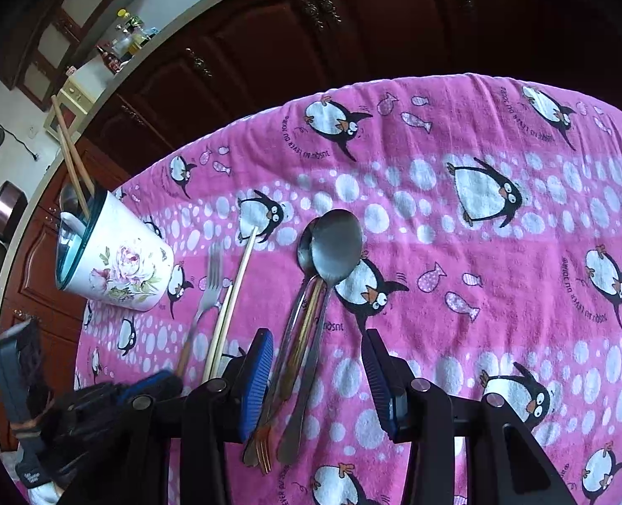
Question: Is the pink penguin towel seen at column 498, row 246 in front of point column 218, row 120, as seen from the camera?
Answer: Yes

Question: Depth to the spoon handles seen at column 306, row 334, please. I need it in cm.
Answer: 16.7 centimeters

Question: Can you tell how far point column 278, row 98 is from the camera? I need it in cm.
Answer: 78.6 centimeters

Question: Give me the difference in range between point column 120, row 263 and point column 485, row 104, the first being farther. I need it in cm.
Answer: 5.8 centimeters

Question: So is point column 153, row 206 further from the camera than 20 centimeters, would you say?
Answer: Yes

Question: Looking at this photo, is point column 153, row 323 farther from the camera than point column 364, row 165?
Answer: Yes

